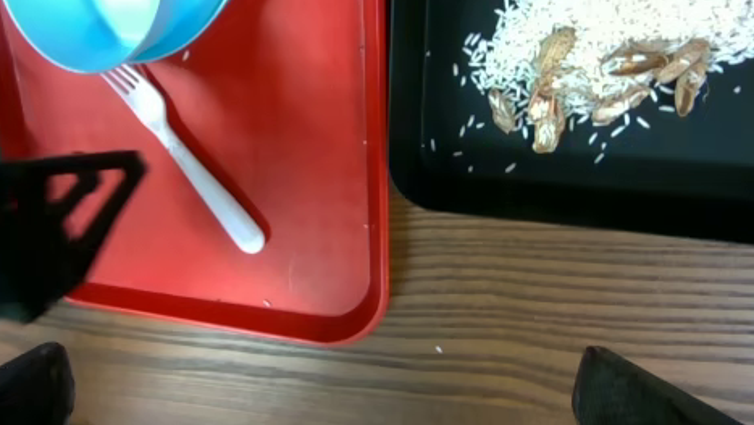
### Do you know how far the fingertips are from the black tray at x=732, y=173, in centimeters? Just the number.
25.4

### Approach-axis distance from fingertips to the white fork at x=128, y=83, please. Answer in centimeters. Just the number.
27.1

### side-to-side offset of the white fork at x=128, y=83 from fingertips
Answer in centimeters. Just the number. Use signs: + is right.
-13.2

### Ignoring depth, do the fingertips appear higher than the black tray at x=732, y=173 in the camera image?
no

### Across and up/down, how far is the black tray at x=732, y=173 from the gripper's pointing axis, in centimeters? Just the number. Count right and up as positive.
[19.6, -3.1]

